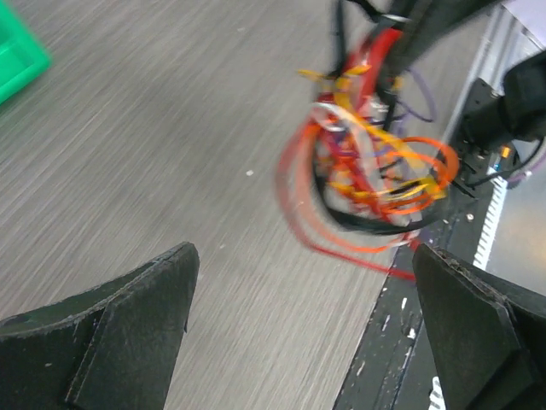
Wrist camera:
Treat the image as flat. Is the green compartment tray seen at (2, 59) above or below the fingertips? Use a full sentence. In the image, the green compartment tray seen at (2, 59) is above the fingertips.
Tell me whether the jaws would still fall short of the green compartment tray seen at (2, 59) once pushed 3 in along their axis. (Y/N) Y
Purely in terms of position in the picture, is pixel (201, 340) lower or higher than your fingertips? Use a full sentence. Pixel (201, 340) is lower in the picture.
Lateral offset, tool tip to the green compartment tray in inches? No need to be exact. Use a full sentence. Taken left-right from the claw, the green compartment tray is located 9 in left.
